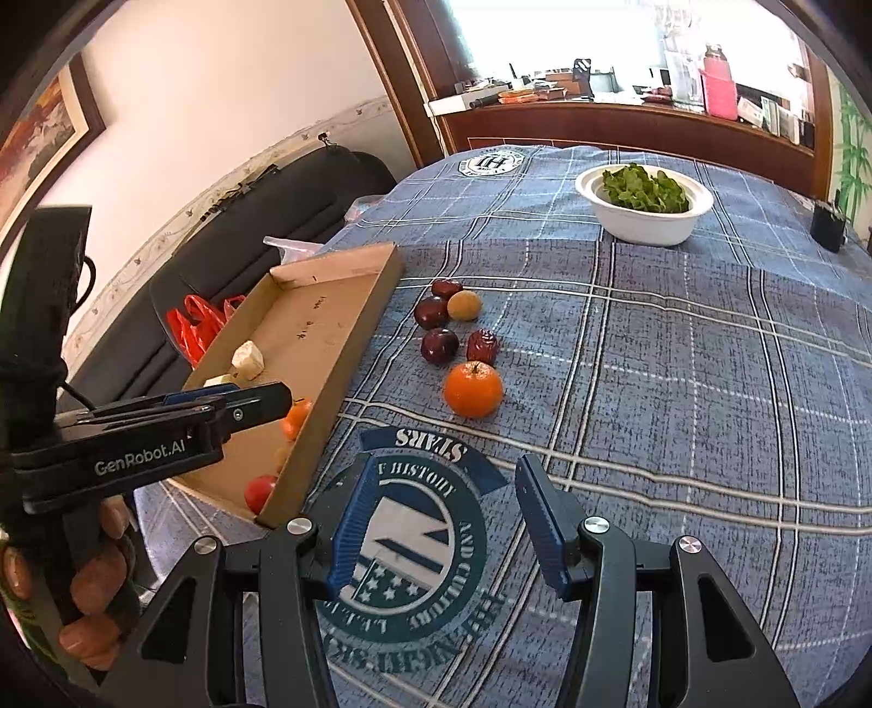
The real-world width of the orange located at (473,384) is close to 1.4 in.
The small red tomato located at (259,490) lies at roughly 7.4 in from the camera.
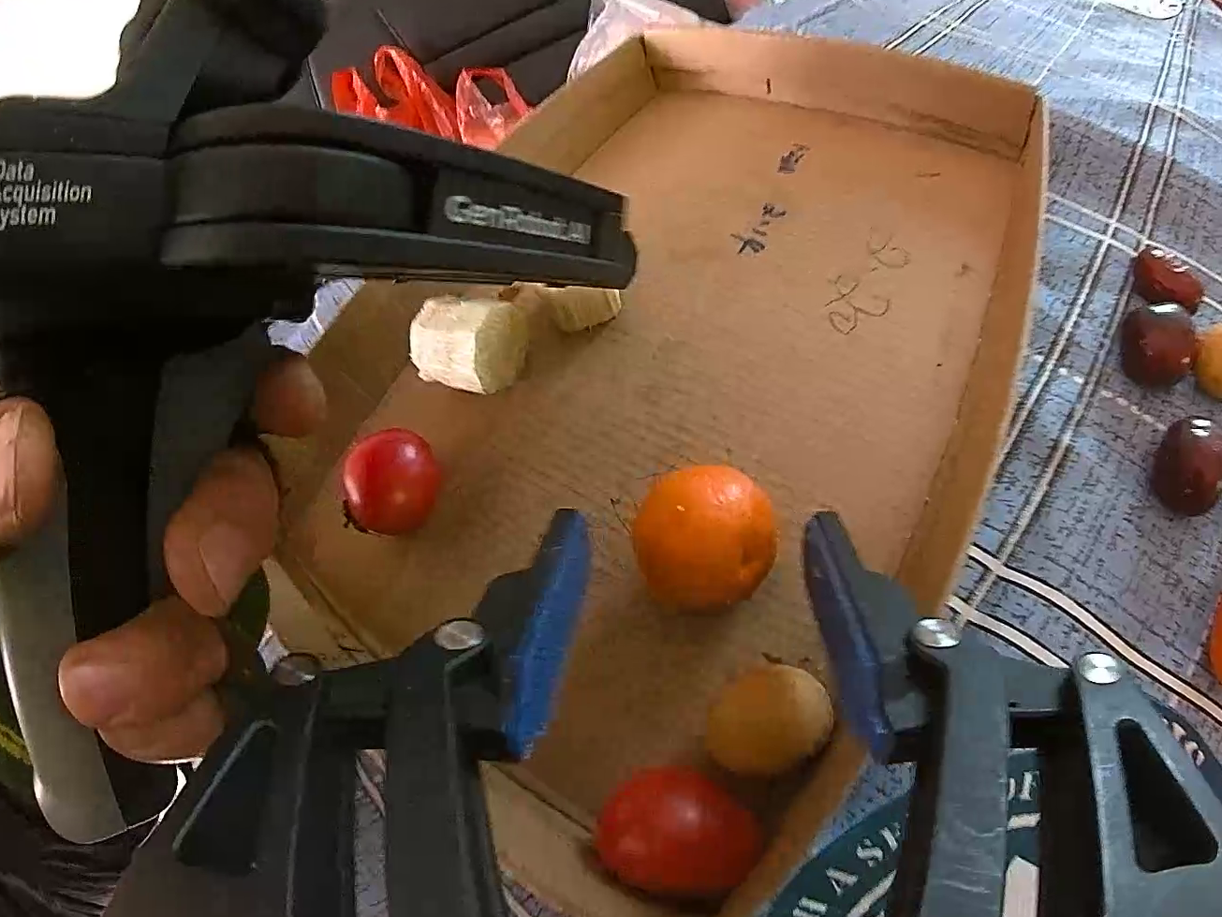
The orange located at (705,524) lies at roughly 4.2 in from the camera.
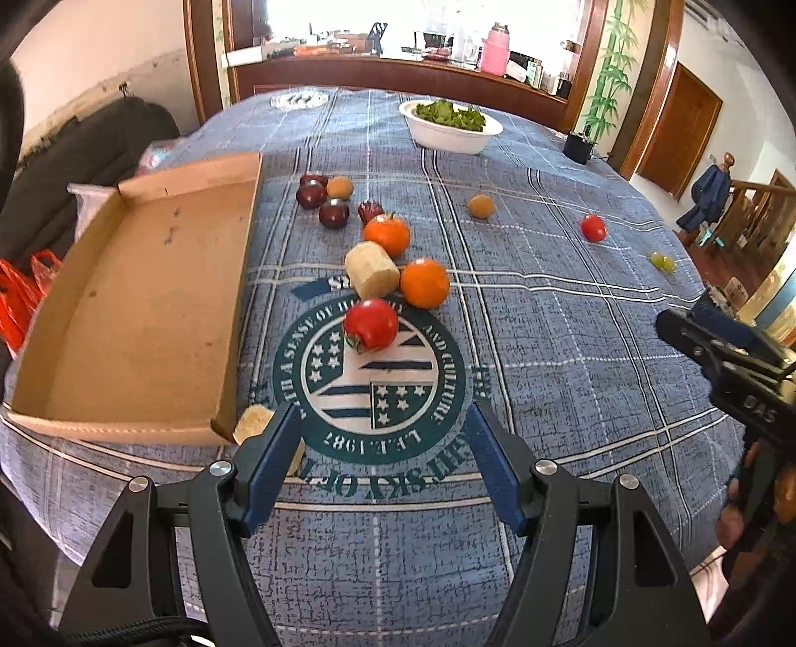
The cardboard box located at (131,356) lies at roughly 6.5 in from the camera.
